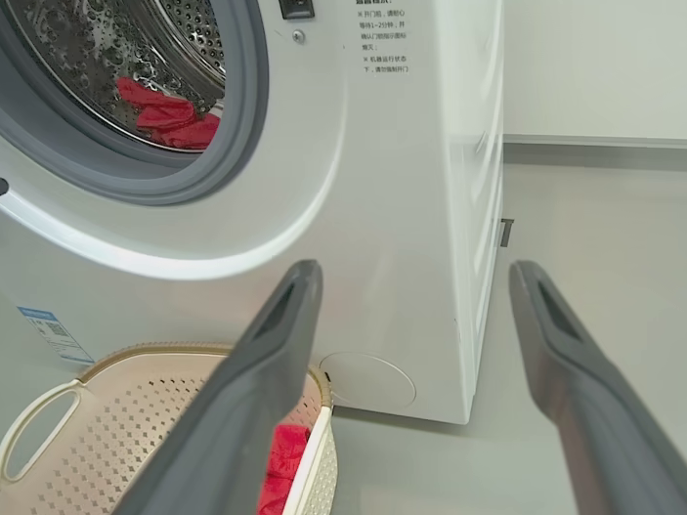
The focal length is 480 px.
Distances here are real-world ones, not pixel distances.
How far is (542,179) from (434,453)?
0.619 meters

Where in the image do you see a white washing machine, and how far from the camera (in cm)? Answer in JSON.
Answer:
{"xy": [397, 173], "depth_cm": 34.0}

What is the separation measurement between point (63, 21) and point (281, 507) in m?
0.577

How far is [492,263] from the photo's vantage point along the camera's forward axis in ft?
2.242

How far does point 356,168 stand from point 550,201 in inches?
24.94

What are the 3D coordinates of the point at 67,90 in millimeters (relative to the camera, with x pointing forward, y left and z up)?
(519, 278, 170)

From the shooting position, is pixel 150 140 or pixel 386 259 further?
pixel 150 140

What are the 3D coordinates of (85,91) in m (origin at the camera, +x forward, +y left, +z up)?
(0.542, 0.272, 0.177)

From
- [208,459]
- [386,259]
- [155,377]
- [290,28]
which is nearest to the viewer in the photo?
[208,459]

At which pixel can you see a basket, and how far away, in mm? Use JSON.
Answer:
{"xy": [104, 457], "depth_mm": 525}

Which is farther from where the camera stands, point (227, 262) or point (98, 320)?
point (98, 320)

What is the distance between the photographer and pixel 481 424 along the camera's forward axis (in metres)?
0.540

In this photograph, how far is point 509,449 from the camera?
1.672ft

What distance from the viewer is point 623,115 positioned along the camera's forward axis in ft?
2.652

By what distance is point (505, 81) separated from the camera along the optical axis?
848mm

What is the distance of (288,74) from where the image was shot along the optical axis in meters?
0.340

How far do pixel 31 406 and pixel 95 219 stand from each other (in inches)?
7.26

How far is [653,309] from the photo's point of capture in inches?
24.41

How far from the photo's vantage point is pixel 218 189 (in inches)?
16.83
